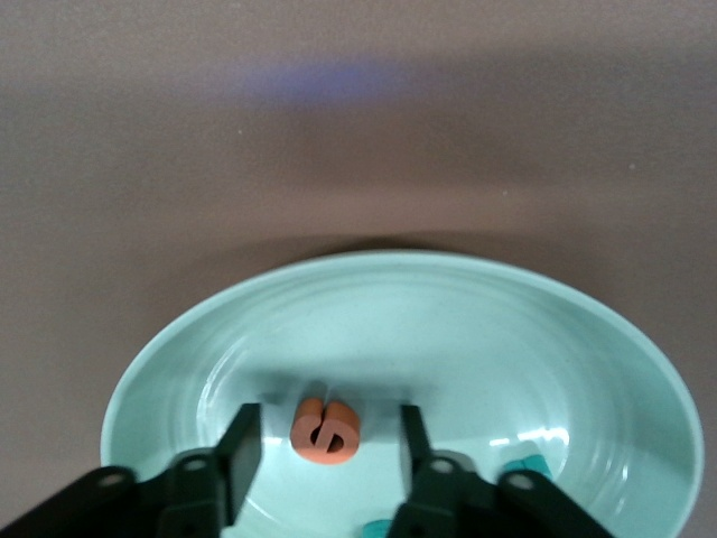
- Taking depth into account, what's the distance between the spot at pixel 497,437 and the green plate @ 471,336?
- 1.9 in
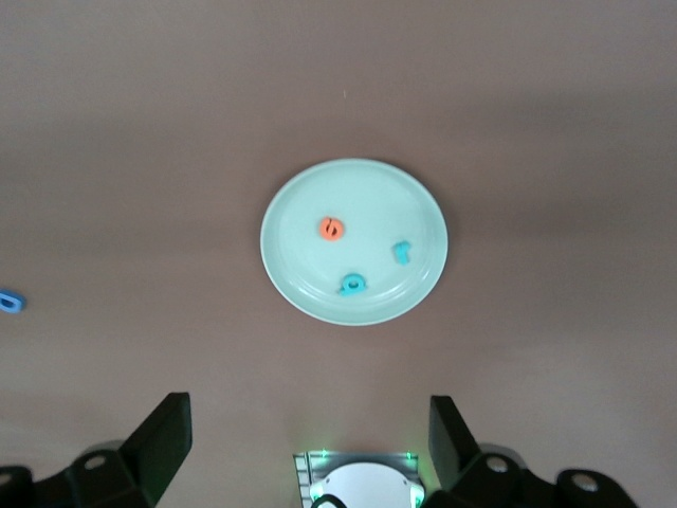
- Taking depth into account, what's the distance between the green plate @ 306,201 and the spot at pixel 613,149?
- 12.1 in
